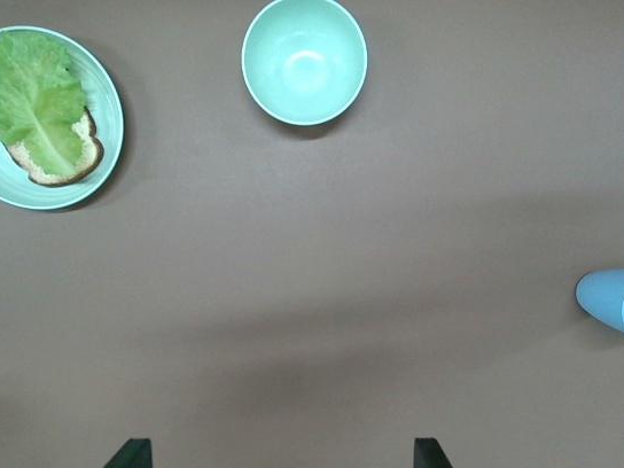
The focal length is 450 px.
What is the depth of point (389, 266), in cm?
56.7
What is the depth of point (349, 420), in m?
0.60
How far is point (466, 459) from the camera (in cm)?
61.1
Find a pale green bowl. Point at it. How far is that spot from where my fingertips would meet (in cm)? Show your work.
Where the fingertips would meet: pixel (284, 448), depth ≈ 16.4 cm
Pale green bowl: pixel (304, 48), depth ≈ 51.1 cm
Forward = object depth − fingertip depth = 51.1 − 16.4 = 34.7 cm
Right of the fingertips ≈ 0.1 cm
Down from the fingertips ≈ -33.0 cm
Total distance = √(forward² + right² + down²) = √(34.7² + 0.1² + (-33.0)²) = 47.9 cm
